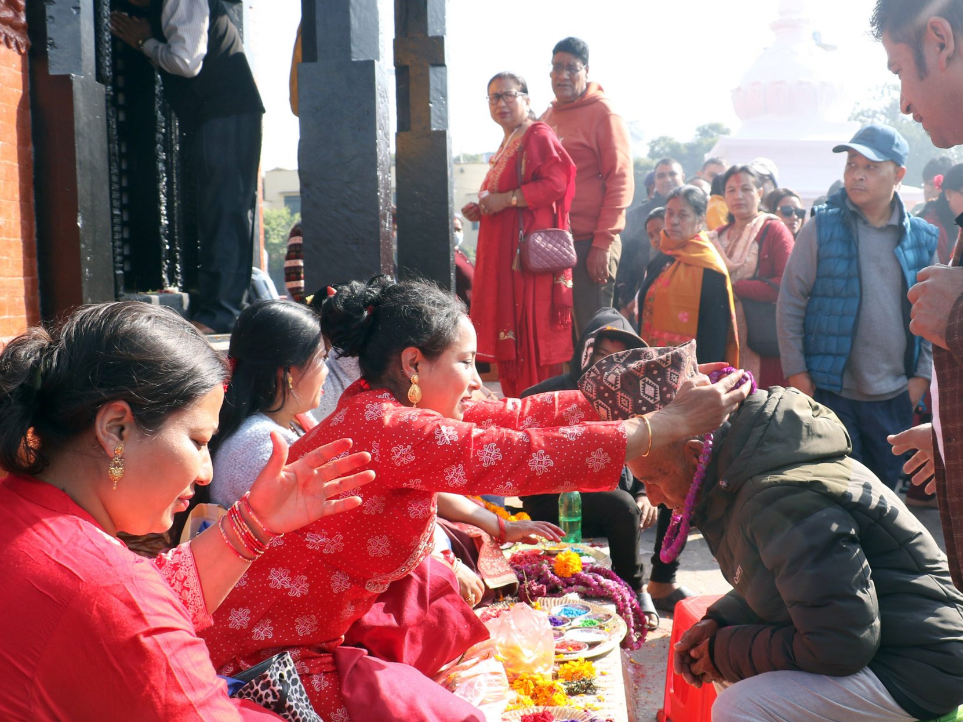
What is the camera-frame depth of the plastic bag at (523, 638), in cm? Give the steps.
Edges: (519, 602), (519, 673)
Physical size across the view: about 22.0 cm
Apparent size = 673 - 602 = 71 px
Focal length: about 1030 px
Depth = focal length * physical size / apparent size = 1030 * 22.0 / 71 = 319.2 cm
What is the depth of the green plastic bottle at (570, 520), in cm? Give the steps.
Edges: (569, 491), (571, 543)
Physical size across the view: about 22.7 cm
Apparent size = sqrt((571 - 569)^2 + (543 - 491)^2) = 52 px
Depth = focal length * physical size / apparent size = 1030 * 22.7 / 52 = 449.6 cm
